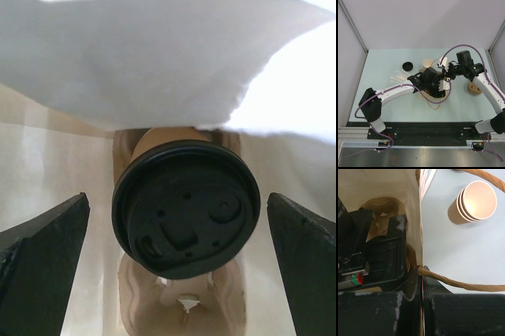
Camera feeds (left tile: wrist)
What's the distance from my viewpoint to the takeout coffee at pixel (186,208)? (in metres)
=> From where the picture was taken, the takeout coffee at pixel (186,208) is about 0.176 m away.
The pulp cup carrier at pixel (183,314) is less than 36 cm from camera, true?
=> yes
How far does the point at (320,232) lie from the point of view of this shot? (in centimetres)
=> The estimated depth of the point at (320,232) from the camera is 9.5 cm.
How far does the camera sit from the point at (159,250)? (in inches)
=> Relative to the camera, the point at (159,250) sits at a depth of 7.4 in.
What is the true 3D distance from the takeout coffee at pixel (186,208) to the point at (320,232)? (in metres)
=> The Euclidean distance from the takeout coffee at pixel (186,208) to the point at (320,232) measures 0.090 m.
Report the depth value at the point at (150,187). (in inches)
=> Relative to the camera, the point at (150,187) sits at a depth of 6.7 in.
